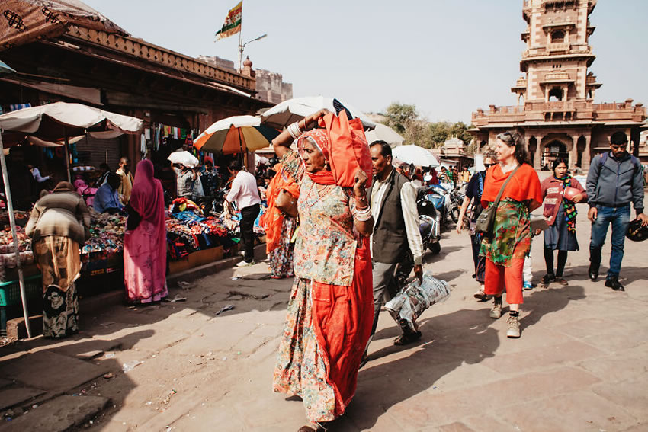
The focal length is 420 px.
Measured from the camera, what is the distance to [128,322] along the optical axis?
4.84 m

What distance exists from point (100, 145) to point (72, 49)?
2800 mm

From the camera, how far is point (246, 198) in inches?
295

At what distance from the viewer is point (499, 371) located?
11.1 ft

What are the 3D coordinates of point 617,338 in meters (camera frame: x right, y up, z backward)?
(2.75, -1.15, -3.98)

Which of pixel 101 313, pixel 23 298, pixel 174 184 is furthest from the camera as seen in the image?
pixel 174 184

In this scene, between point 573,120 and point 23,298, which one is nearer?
point 23,298

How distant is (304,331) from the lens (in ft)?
8.77

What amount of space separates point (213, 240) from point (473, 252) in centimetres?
433

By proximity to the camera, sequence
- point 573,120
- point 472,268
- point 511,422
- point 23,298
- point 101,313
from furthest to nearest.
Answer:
point 573,120, point 472,268, point 101,313, point 23,298, point 511,422

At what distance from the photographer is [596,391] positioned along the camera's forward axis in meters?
3.03

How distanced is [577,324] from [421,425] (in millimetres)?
2678

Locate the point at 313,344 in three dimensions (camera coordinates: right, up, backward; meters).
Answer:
(-0.06, -0.77, -2.55)

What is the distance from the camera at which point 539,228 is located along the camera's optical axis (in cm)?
508

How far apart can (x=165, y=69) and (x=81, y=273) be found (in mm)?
8400

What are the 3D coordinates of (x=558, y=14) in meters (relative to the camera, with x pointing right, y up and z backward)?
(23.43, 20.19, -42.47)

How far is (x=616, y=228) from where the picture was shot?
18.4ft

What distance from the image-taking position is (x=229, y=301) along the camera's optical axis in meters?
5.67

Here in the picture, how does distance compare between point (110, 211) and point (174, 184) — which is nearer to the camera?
point (110, 211)

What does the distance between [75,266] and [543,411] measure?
4486 millimetres

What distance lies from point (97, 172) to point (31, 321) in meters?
7.15

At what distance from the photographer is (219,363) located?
377 cm

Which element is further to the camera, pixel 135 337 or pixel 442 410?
pixel 135 337
